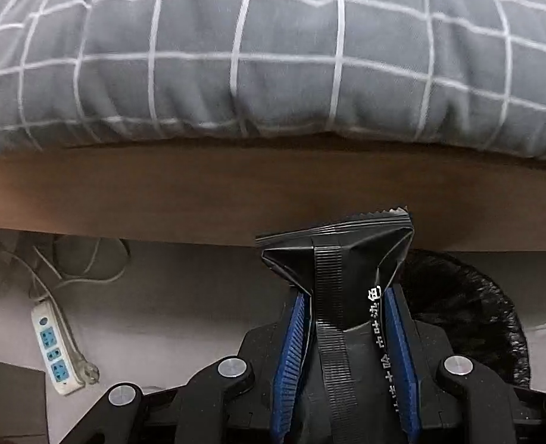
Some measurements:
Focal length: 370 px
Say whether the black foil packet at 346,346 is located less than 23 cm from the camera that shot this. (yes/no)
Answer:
yes
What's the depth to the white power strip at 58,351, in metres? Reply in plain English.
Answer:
The white power strip at 58,351 has a depth from the camera of 0.552 m.
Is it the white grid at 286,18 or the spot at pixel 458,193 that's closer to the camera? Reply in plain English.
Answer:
Of the white grid at 286,18 and the spot at pixel 458,193, the lower depth value goes to the white grid at 286,18.
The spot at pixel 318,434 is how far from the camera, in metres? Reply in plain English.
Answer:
The estimated depth of the spot at pixel 318,434 from the camera is 0.097 m.
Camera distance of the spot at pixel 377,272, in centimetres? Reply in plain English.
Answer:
The distance from the camera to the spot at pixel 377,272 is 12.5 cm.
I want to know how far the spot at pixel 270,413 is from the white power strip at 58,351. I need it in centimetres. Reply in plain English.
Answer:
Straight-line distance, the spot at pixel 270,413 to the white power strip at 58,351: 65.2 cm.
